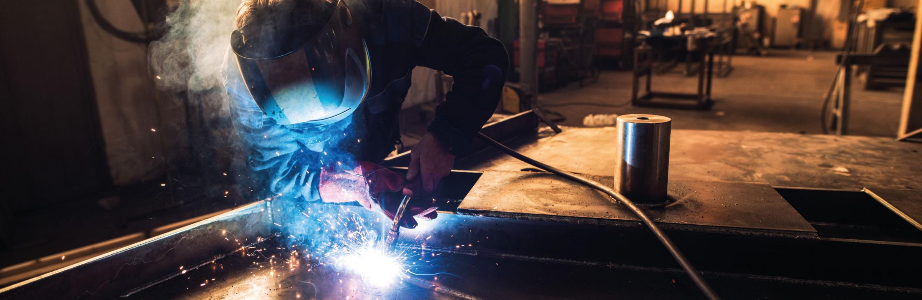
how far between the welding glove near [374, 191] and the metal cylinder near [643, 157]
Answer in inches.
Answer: Around 21.9 inches
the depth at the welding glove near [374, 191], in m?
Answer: Around 1.280 meters
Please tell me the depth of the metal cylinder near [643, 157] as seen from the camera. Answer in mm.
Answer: Around 1182 millimeters
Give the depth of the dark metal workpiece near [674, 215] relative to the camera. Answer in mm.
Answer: Around 1138 millimeters
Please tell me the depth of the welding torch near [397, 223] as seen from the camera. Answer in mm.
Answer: Around 1224 millimeters
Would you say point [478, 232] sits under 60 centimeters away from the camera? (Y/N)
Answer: N
